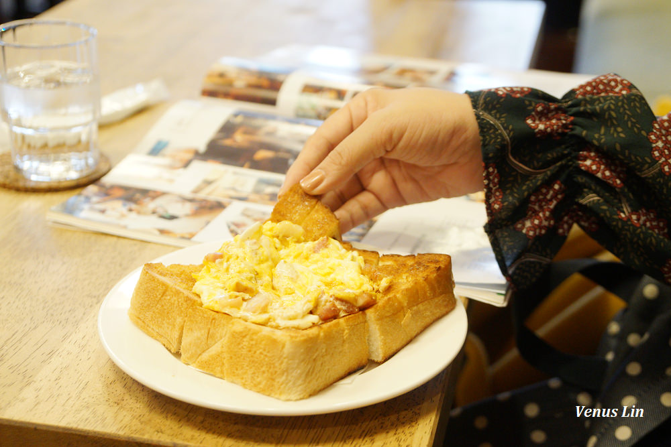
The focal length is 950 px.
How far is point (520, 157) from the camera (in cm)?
62.9
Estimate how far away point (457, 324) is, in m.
0.528
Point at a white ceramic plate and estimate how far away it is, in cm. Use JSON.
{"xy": [253, 403], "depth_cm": 45.9}
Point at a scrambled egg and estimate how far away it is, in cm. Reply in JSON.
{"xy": [282, 277], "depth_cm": 50.6}
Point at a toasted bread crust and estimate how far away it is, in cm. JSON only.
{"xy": [294, 346], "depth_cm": 46.4}
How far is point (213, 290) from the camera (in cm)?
49.6
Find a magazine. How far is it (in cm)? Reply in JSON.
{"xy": [260, 146], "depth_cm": 78.9}
